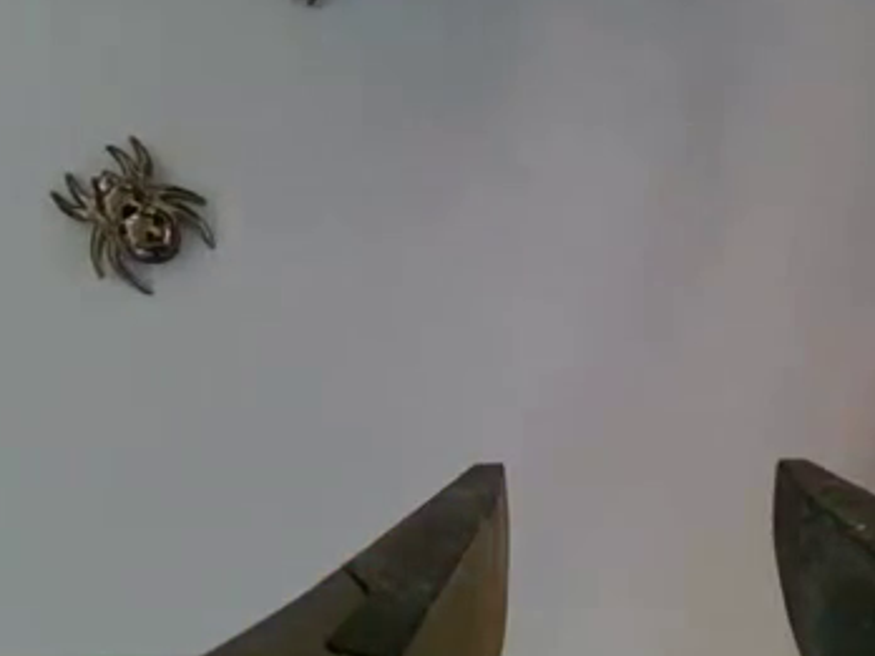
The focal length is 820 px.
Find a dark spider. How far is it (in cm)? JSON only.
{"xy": [137, 209], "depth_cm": 18.0}
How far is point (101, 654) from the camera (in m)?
0.181
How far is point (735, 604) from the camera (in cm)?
21.8
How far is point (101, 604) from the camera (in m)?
0.181
